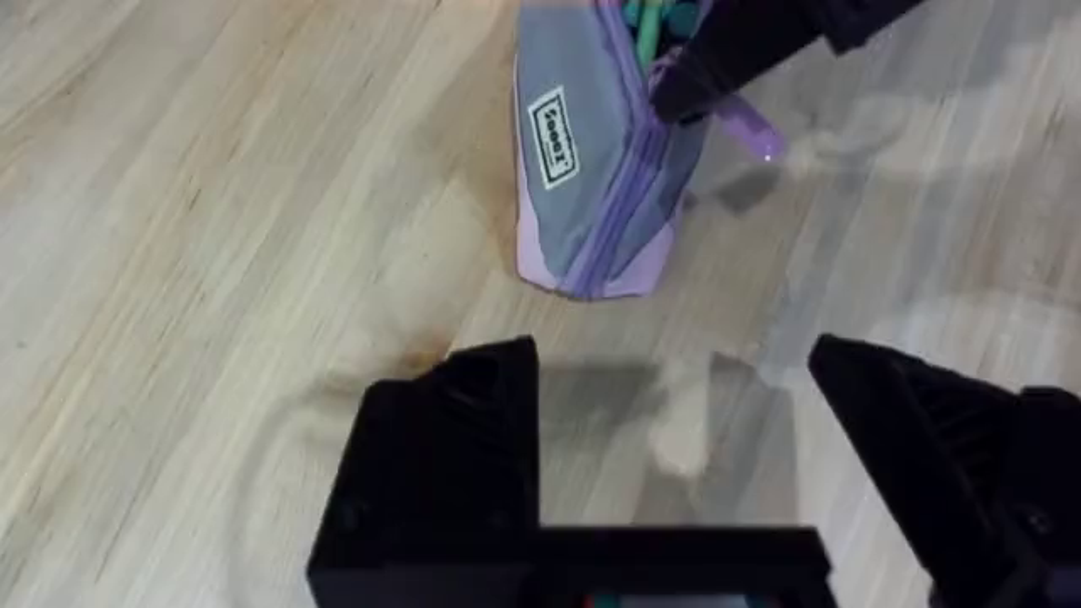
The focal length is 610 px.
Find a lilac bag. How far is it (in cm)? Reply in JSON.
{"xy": [605, 161], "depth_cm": 23.8}
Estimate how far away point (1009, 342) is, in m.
0.321
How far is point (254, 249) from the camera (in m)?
0.302
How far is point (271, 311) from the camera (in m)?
0.297
